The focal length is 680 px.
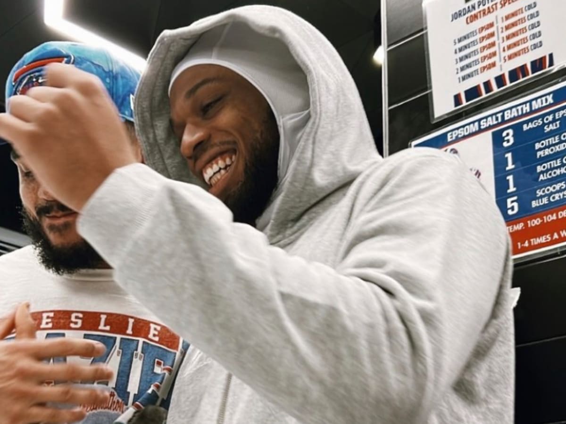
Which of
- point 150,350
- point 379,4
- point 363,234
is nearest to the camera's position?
point 363,234

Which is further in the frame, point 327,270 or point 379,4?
point 379,4

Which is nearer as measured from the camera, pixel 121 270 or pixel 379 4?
pixel 121 270

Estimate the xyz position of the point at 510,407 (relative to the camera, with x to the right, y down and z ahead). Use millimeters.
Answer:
(259, 223, 774)

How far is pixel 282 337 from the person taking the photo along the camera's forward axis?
55 centimetres

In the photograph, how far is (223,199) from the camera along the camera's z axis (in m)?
1.12

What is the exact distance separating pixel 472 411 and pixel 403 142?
979 millimetres

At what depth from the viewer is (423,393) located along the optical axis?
1.87 feet

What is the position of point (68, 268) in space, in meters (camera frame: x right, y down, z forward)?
(-0.40, 0.10, 1.26)

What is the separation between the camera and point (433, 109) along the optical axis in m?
1.60

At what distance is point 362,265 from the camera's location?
64 centimetres

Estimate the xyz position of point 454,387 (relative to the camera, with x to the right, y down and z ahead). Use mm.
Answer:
(187, 191, 740)

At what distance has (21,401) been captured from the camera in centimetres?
89

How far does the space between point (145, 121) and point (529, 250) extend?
798 mm

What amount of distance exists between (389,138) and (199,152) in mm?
634

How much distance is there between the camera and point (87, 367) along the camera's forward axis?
85cm

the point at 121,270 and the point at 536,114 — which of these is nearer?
the point at 121,270

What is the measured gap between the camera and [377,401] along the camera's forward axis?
0.55 meters

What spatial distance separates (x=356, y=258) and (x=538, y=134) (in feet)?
2.84

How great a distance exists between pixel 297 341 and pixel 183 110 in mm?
750

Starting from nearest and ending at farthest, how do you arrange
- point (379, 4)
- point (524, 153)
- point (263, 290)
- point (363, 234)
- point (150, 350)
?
point (263, 290), point (363, 234), point (150, 350), point (524, 153), point (379, 4)

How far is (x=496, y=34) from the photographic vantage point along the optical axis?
1548 mm

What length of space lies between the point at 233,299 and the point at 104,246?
121 mm
